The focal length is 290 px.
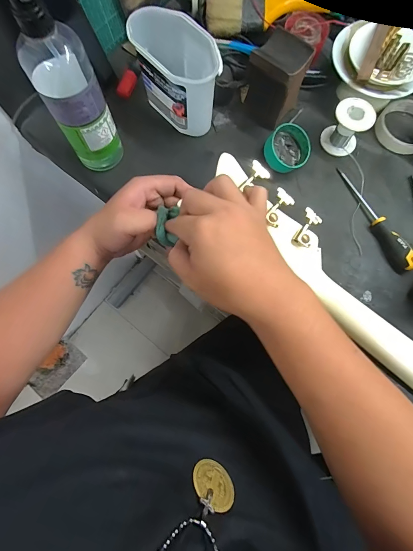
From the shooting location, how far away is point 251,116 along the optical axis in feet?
1.464

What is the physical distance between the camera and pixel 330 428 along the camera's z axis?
0.240 m

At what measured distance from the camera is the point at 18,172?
1.643 ft

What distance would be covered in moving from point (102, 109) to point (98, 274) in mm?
199

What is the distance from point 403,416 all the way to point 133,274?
1012mm

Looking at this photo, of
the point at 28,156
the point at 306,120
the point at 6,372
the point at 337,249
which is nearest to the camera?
the point at 6,372

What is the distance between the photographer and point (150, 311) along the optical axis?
1.129 m

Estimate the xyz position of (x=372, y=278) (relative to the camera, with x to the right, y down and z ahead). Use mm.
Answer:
(225, 5, 389)

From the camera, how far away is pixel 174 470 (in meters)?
0.255

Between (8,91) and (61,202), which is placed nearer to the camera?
(8,91)

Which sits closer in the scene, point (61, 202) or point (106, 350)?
point (61, 202)

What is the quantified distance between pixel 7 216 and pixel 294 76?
0.532 metres

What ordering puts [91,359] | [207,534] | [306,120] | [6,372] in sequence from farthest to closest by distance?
[91,359] > [306,120] > [6,372] > [207,534]

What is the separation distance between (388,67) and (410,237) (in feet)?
0.770

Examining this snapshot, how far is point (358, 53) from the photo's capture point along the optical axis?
1.324 feet

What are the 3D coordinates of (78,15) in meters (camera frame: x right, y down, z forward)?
(-0.175, -0.354, 0.392)

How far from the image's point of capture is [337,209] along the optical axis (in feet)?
1.341

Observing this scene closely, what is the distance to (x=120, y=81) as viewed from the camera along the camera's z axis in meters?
0.456

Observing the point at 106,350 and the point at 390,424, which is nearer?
the point at 390,424

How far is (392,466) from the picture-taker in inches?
8.56

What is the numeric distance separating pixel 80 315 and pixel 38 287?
81.9 centimetres

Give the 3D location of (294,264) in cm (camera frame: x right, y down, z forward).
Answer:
(11.2, -1.4, 36.3)

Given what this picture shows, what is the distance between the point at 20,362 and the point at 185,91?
0.379m
